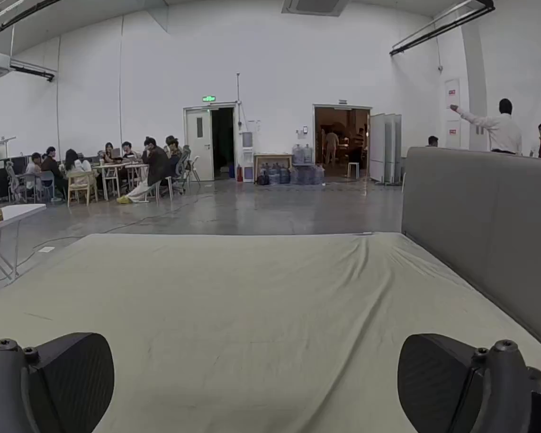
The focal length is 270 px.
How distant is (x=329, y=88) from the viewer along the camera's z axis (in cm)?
617.4

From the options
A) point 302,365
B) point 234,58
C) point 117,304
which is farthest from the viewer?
point 234,58

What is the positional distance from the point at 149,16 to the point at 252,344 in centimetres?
795.8

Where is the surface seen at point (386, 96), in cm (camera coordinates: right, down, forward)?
(304.6, -306.9, 615.8)

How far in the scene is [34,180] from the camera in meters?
4.34

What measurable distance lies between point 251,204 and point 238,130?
286.1cm

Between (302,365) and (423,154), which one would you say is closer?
(302,365)

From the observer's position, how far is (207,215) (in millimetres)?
3818

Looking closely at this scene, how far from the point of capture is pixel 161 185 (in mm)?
5092

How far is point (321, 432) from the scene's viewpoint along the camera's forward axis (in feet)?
1.33

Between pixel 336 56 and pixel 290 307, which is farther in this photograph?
pixel 336 56

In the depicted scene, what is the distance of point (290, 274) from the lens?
1.05 meters

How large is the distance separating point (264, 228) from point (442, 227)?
2.34 metres

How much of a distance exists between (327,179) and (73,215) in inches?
225.80

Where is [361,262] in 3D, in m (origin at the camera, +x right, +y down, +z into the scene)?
(0.400, 0.200, 1.137)

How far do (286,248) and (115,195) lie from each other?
501.8 centimetres

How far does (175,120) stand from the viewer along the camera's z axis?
6.22m

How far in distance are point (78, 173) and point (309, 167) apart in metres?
5.04

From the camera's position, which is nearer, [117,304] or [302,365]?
[302,365]

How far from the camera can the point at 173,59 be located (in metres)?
5.79

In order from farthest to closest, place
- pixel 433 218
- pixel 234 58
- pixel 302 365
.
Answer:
pixel 234 58 → pixel 433 218 → pixel 302 365

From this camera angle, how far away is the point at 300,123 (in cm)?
641.5

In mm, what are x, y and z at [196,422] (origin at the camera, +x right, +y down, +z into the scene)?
(-139, 412, 423)
